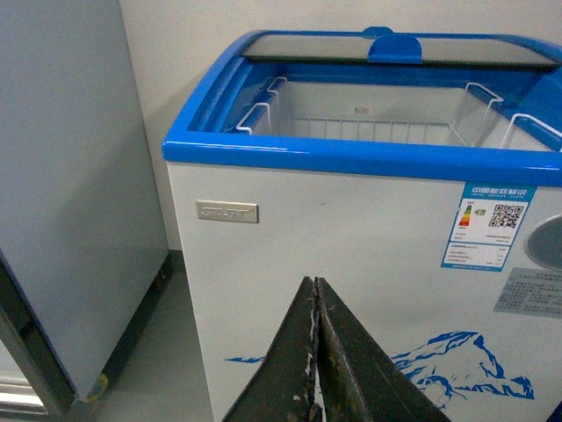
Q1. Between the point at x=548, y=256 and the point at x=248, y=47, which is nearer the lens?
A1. The point at x=548, y=256.

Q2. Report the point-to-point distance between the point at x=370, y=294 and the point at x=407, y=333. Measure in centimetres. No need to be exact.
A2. About 8 cm.

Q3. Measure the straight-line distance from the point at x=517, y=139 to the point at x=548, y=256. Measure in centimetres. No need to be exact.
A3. About 25 cm.

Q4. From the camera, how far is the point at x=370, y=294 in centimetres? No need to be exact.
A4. About 42 cm.

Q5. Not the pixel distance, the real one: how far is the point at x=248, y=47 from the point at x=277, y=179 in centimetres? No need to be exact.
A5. About 35 cm.

